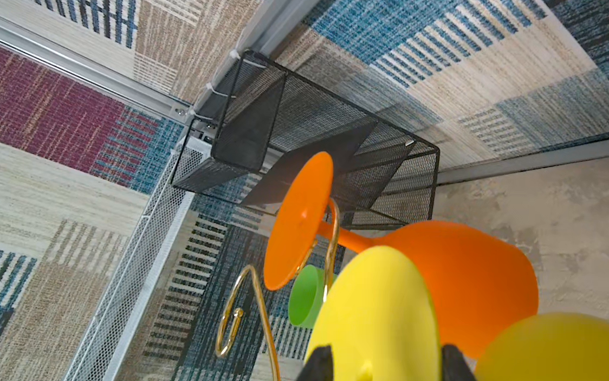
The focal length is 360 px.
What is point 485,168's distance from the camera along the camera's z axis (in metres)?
0.536

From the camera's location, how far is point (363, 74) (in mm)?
472

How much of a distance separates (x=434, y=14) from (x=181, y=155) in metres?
0.495

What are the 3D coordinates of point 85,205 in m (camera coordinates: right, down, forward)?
(-0.361, 0.019, 0.730)

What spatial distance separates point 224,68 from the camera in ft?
1.545

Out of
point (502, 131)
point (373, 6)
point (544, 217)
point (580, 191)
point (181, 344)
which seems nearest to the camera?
point (373, 6)

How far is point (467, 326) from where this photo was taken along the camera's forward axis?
0.690 ft

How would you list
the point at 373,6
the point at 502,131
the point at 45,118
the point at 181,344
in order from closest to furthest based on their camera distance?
the point at 373,6 → the point at 502,131 → the point at 45,118 → the point at 181,344

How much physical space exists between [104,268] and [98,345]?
12.7 cm

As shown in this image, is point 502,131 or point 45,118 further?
point 45,118

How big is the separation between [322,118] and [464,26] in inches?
13.03

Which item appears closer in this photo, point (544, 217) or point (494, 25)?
point (494, 25)

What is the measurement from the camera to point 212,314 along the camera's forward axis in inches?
31.25

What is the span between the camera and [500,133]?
1.535 ft

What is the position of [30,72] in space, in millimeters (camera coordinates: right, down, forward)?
(-443, -189, 713)

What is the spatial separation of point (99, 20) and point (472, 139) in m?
0.550

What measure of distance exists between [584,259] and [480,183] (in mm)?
194

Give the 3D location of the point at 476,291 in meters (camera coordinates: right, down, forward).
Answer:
(0.105, 0.058, 0.211)

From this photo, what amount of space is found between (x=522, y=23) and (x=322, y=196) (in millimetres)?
269

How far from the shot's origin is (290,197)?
9.33 inches

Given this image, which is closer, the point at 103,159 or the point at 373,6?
the point at 373,6

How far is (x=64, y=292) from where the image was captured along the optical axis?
71.2cm

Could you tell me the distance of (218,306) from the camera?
31.46 inches
